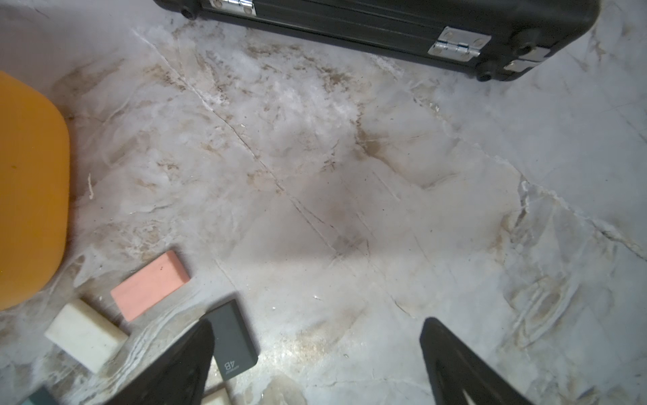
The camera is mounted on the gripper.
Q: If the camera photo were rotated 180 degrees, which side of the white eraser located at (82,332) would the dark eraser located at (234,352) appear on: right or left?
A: Left.
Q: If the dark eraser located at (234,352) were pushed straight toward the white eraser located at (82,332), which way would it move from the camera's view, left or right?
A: Left.
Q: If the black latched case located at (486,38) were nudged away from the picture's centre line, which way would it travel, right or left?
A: Right.
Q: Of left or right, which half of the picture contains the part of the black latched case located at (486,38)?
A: Right.
